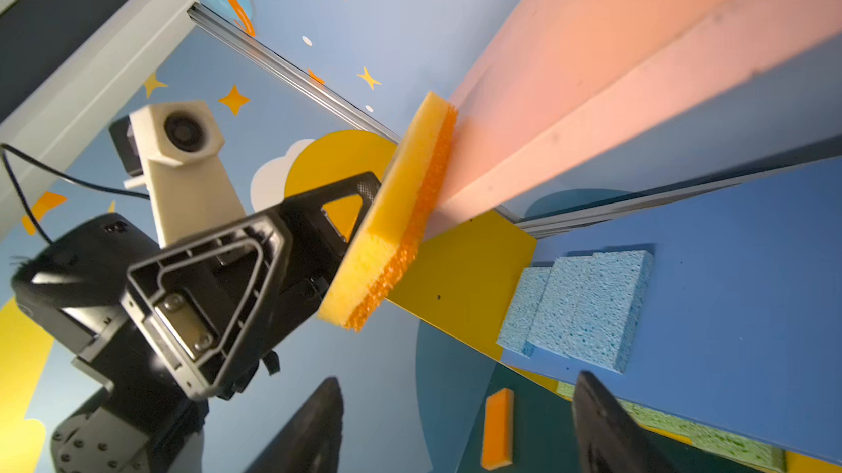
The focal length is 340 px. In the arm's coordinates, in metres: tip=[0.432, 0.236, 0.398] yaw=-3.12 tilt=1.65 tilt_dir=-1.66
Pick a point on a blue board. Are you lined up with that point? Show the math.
Blue board: at (782, 345)
Going straight down, the gripper lands: below the image
Offset right in the image ≈ 0.062 m
Offset up in the image ≈ 0.114 m
Image right, in the arm's axes = (cos(yaw), sin(yaw)) = (cos(-3.12), sin(-3.12)) = (-1.000, -0.022)
Image up, in the arm's axes = (-sin(yaw), cos(yaw)) = (0.022, -1.000)
Move = offset right · image right + offset up · image up = 0.062 · (-1.000, -0.022) + 0.114 · (0.022, -1.000) = (-0.059, -0.115) m
Goal = tip + move = (0.432, 0.236) + (-0.059, -0.115) = (0.373, 0.121) m
Distance to move = √((-0.059)² + (-0.115)²) = 0.129 m
Lined up (within 0.02 m)? 0.129 ≥ 0.02, so no
